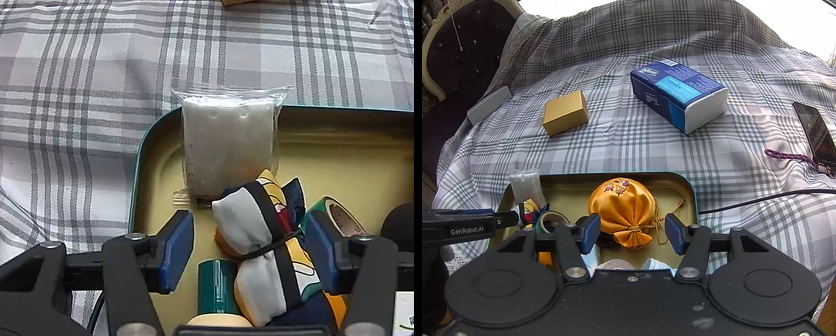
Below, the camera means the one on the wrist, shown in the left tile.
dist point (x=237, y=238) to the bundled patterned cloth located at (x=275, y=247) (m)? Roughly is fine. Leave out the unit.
0.02
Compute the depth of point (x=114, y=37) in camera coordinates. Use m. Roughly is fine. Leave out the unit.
0.28
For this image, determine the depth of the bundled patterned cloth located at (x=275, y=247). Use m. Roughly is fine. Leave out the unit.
0.19
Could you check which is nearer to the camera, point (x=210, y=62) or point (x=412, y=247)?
point (x=412, y=247)
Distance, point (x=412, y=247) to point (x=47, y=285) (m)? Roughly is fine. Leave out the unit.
0.20
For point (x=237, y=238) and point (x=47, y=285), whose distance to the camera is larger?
point (x=237, y=238)
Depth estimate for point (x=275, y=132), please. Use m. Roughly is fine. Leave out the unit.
0.21
